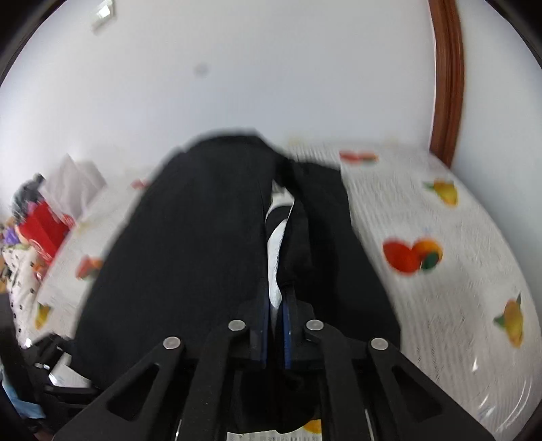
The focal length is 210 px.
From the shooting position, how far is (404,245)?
206 millimetres

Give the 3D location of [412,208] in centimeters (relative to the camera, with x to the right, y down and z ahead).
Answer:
(19.2, -3.2, 24.4)

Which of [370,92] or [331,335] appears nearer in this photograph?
[331,335]

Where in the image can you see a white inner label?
(276, 257)

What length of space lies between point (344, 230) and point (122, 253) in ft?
0.772

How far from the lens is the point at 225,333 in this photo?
0.073m

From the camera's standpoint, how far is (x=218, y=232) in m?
0.195

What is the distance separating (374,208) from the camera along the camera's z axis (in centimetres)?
25.4

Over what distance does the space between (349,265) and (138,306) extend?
0.620 feet

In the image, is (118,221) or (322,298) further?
(118,221)

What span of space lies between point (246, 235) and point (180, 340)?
128 mm

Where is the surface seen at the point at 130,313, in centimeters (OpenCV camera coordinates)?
(-13.1, 7.3, 14.7)

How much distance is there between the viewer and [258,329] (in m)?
0.079

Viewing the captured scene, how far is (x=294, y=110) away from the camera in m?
0.395

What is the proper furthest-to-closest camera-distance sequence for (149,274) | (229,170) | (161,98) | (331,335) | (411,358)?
(161,98) > (229,170) > (149,274) > (411,358) > (331,335)

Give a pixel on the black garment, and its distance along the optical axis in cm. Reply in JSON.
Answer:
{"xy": [190, 257], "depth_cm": 18.1}

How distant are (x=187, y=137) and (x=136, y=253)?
14.33 inches

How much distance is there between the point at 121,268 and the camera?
17.7cm

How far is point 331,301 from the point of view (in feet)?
0.475
